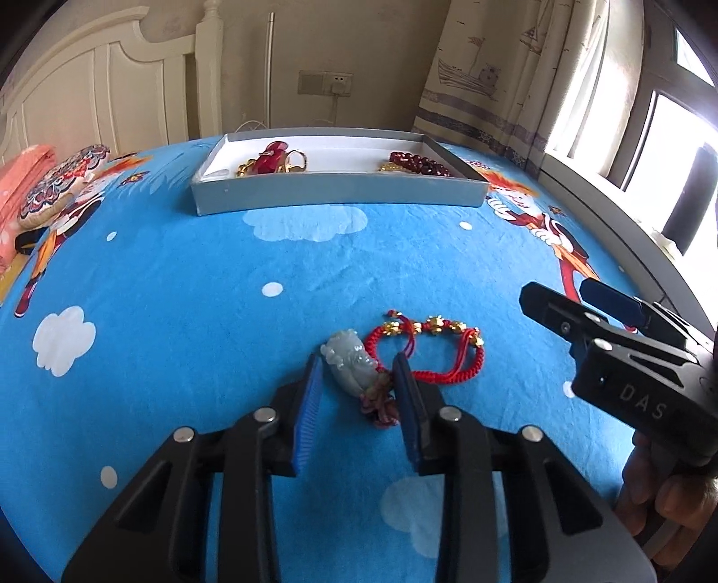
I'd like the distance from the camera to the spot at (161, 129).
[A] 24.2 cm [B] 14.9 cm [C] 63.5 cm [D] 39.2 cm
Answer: C
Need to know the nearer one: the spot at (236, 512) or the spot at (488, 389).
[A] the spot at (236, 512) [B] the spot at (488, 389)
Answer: A
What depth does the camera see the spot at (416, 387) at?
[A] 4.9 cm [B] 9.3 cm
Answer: B
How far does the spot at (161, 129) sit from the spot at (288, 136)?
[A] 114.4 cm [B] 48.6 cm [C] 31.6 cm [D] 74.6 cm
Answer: D
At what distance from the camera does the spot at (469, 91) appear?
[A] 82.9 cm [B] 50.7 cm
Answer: B
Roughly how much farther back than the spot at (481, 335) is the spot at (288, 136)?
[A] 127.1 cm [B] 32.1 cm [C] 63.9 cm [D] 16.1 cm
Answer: D
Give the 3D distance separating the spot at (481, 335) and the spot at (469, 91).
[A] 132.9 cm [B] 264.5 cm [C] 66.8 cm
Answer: C
